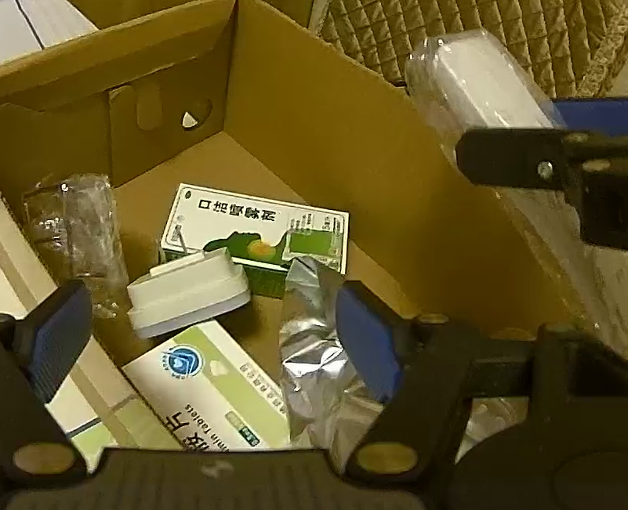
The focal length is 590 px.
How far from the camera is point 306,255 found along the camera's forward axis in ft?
1.147

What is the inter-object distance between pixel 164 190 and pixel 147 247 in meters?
0.051

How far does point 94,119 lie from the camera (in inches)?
13.29

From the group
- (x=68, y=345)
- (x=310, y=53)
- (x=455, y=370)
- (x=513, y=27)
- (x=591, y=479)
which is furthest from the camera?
(x=513, y=27)

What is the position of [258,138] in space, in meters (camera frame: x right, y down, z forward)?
(-0.040, -0.085, 0.420)

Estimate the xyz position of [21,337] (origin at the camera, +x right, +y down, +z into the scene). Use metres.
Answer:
(-0.050, 0.016, 0.093)

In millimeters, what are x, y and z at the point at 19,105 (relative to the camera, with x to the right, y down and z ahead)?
(-163, -80, 288)

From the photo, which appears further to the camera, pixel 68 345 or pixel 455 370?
pixel 68 345

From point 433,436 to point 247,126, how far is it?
37.6cm

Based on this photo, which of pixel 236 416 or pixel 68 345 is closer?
pixel 68 345

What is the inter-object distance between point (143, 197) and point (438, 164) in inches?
7.99

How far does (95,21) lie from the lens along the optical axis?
21.27 inches

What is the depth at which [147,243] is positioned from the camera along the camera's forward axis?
1.236 ft

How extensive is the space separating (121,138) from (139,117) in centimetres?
1.8

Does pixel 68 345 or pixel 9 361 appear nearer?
pixel 9 361

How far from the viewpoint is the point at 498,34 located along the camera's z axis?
647mm

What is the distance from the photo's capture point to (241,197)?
36.7 cm

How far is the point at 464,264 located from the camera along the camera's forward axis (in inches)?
13.90

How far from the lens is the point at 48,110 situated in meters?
0.305

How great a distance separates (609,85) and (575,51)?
82 mm

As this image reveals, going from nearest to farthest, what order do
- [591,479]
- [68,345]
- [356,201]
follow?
1. [591,479]
2. [68,345]
3. [356,201]

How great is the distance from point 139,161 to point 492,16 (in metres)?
0.471

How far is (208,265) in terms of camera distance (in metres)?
0.308
